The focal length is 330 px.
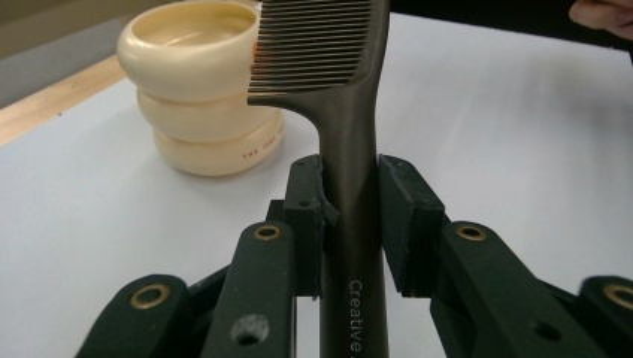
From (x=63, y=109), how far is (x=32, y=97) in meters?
0.05

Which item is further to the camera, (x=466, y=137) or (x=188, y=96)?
(x=466, y=137)

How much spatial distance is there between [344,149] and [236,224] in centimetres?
14.4

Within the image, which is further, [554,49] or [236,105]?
[554,49]

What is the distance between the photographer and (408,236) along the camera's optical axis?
0.08m

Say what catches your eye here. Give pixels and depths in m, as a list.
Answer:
- dark brown comb [329,51]: 0.107 m
- cream ribbed holder [197,90]: 0.192 m

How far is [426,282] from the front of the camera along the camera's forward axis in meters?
0.08

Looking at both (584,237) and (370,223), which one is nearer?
(370,223)

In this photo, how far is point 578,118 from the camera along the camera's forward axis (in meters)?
0.30

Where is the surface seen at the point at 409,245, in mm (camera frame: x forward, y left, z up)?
(78, -22, -16)

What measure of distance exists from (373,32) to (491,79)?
12.12 inches

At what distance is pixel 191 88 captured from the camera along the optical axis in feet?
0.62

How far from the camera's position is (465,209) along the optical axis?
0.23m

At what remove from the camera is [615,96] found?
1.080 ft

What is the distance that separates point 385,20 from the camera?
113 mm

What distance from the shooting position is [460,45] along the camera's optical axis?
411 mm

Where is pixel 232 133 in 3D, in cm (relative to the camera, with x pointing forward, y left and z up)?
(22.1, 5.8, 3.1)

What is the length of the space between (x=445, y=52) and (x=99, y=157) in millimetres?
387
